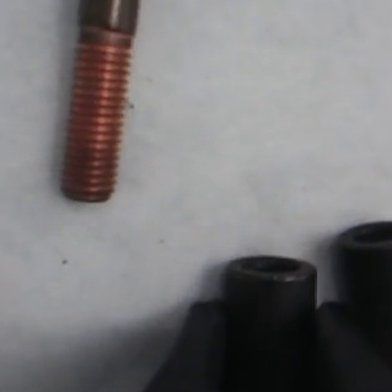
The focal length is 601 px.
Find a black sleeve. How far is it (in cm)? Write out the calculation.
Pixel: (268, 359)
Edges: (225, 356), (312, 356)
Apparent span = 312 − 225 = 87 px
Physical span ≈ 1.4 cm
Distance = focal length × physical span / apparent span = 601 × 1.4 / 87 = 9.7 cm
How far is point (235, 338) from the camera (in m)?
0.107
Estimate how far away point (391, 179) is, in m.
0.132
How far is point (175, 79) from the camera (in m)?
0.112
